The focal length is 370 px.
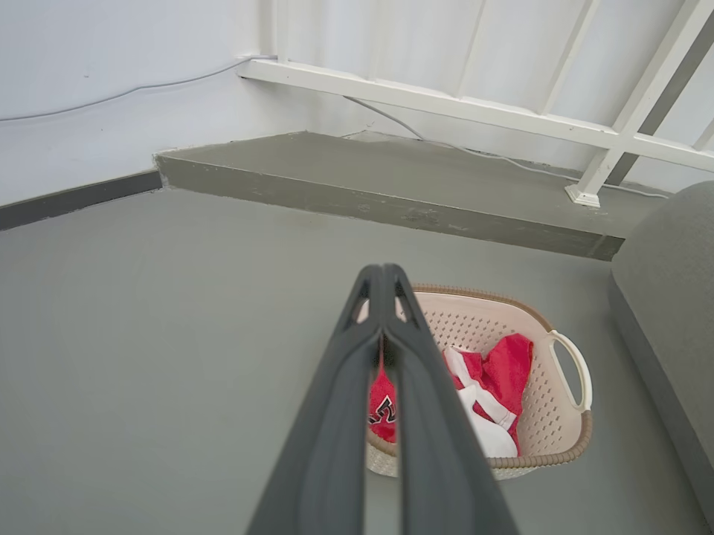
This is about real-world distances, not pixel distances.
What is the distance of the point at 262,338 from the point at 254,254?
193 millimetres

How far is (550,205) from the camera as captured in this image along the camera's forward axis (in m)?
0.856

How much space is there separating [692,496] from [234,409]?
25.48 inches

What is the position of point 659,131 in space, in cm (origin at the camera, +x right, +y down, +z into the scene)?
(84.2, -38.0, 93.8)

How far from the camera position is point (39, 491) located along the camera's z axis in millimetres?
400

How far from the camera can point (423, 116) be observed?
1.000 meters

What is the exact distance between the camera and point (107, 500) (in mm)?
405

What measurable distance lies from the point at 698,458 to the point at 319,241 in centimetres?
67.9

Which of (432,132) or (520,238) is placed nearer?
(520,238)

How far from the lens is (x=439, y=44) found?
90.1 cm

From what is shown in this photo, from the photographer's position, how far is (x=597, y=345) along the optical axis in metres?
0.655

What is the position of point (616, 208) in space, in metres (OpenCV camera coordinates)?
(0.672, -0.153, 0.898)

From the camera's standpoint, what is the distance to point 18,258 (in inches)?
24.33

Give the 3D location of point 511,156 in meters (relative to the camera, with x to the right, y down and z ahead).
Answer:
(0.467, -0.338, 1.067)

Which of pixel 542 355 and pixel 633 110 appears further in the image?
pixel 633 110

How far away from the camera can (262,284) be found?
655 millimetres

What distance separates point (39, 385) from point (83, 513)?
0.618ft

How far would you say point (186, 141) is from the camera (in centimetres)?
78.0

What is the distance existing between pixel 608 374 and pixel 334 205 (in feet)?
2.025

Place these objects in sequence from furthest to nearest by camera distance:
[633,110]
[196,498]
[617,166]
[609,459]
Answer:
[617,166] → [633,110] → [609,459] → [196,498]

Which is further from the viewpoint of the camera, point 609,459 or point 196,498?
point 609,459

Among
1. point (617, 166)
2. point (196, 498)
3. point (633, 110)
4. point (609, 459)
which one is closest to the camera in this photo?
point (196, 498)

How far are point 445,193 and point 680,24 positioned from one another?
21.90 inches
